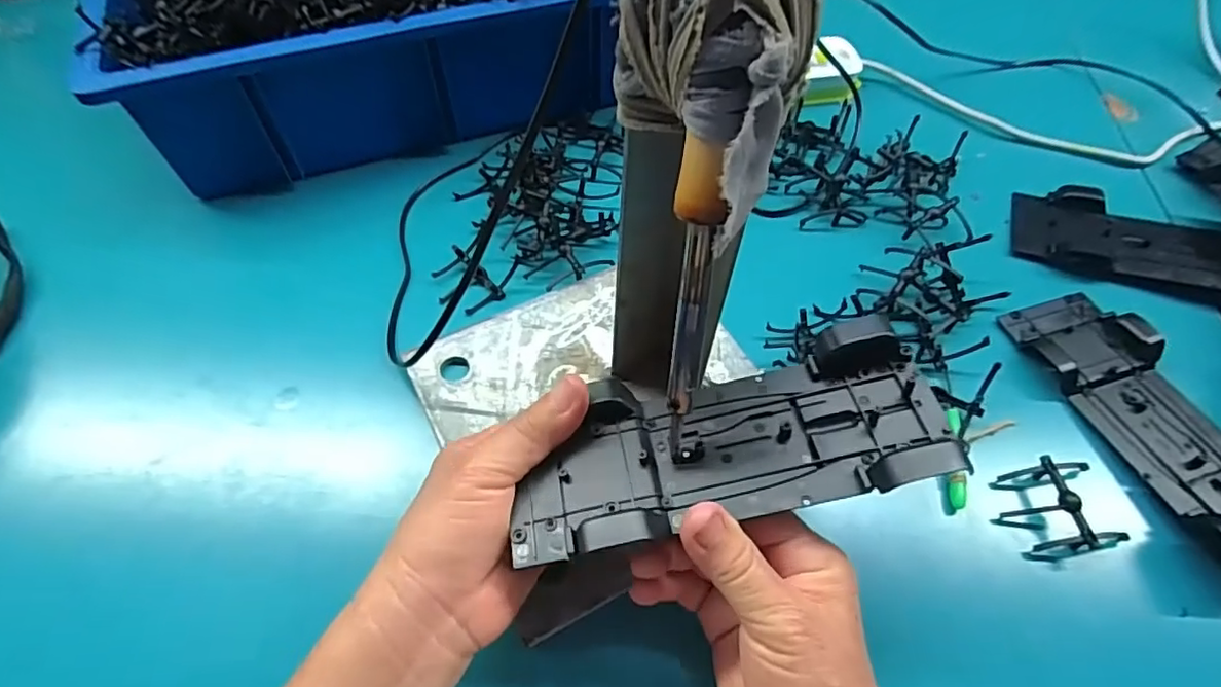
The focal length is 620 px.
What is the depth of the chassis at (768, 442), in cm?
27.4
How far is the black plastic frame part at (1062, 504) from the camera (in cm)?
34.3
